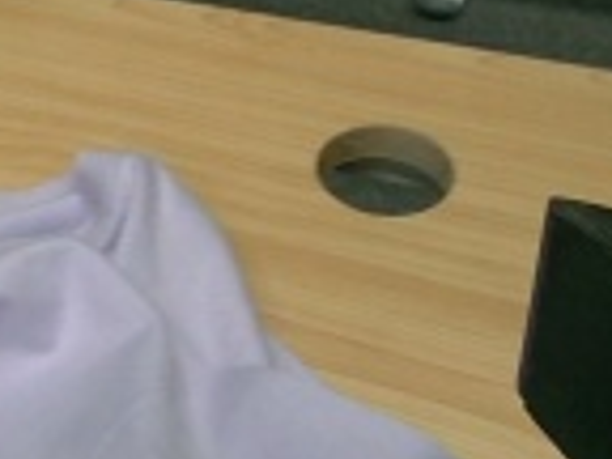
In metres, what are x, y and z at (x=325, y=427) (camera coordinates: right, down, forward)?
(0.004, 0.049, 0.237)

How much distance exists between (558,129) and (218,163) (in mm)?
129

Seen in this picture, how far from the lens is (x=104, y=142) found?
361 millimetres

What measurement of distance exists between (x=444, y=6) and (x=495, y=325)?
4.118 ft

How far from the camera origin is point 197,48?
16.00 inches

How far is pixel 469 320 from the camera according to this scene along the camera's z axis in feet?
1.012

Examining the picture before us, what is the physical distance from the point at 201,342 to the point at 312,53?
0.176 m

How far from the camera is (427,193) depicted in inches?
13.97

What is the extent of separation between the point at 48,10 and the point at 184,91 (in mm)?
95

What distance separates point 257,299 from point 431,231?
0.219 feet

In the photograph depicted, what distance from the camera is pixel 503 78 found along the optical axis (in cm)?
39.6

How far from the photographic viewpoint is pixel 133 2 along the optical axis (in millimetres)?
431

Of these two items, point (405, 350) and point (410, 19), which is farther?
point (410, 19)

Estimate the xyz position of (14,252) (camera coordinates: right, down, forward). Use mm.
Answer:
(-89, 7, 273)

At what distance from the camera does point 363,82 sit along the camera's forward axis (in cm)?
39.2

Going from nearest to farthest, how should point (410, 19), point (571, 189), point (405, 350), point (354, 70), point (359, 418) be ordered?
point (359, 418)
point (405, 350)
point (571, 189)
point (354, 70)
point (410, 19)

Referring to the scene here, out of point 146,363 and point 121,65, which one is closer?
point 146,363

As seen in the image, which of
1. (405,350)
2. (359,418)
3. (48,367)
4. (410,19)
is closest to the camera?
(359,418)

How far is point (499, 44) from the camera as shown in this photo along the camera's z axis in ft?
4.779

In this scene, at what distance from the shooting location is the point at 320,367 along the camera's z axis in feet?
0.958

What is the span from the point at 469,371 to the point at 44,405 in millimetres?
127

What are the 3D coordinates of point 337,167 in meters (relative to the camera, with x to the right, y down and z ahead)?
(0.011, -0.024, 0.371)

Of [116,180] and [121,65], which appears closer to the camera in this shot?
[116,180]
